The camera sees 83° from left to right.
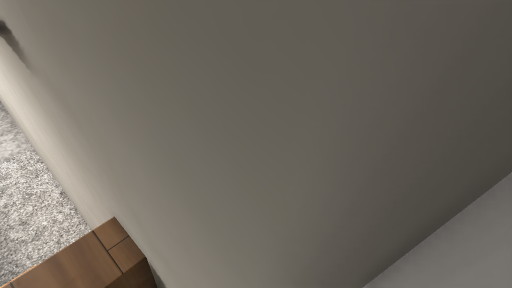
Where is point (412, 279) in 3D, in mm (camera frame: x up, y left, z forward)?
(-30, -35, 64)

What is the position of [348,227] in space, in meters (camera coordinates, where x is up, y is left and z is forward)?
(-0.028, -0.031, 0.098)

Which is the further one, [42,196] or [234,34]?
[42,196]

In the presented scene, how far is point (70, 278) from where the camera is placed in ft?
1.66

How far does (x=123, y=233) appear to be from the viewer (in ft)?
1.88

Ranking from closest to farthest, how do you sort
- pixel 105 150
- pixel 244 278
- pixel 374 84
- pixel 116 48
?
pixel 374 84
pixel 116 48
pixel 244 278
pixel 105 150

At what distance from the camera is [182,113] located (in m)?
0.14

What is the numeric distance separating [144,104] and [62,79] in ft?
0.65

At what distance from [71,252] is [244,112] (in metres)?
0.59

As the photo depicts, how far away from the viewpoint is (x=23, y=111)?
1.05 meters

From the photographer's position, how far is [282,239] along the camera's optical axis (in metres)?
0.14

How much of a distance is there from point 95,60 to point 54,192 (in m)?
2.65

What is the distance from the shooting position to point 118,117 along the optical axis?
0.23 m

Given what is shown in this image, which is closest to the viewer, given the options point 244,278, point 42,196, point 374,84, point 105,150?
point 374,84

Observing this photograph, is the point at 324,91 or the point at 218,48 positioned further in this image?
the point at 218,48

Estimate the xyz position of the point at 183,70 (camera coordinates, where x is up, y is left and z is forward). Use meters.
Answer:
(0.032, 0.031, 0.125)

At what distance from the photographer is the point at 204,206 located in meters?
0.19

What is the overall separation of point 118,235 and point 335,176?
0.59 metres

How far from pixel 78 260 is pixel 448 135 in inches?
24.85

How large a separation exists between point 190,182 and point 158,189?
7.8cm

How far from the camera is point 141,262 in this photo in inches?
21.41

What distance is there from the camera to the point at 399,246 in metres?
0.09

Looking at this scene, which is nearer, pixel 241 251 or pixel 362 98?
pixel 362 98
